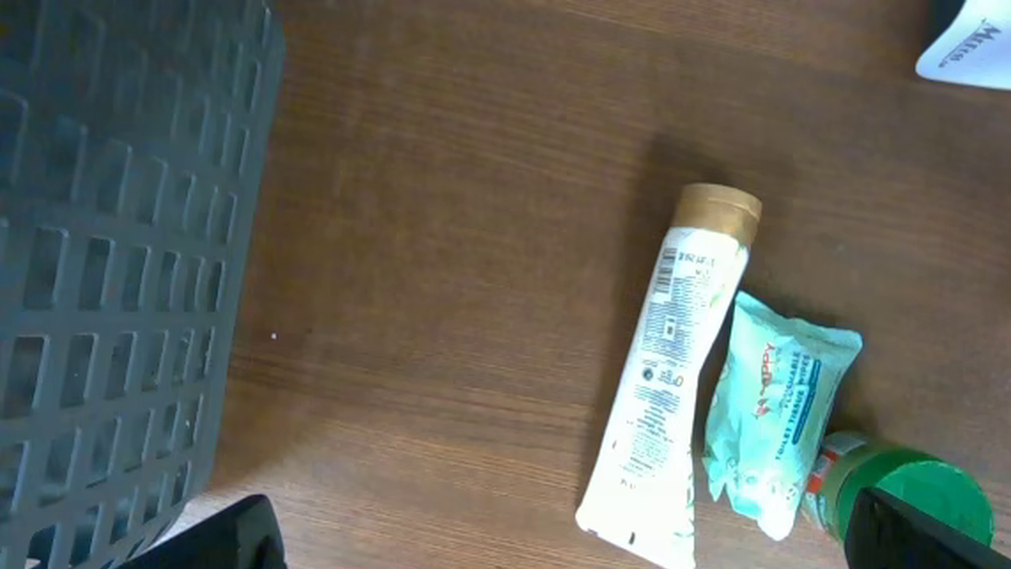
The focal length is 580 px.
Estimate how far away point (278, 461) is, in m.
0.35
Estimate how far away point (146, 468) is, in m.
0.27
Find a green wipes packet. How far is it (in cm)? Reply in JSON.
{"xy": [792, 355], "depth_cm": 32.1}
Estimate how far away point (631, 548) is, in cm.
33.0
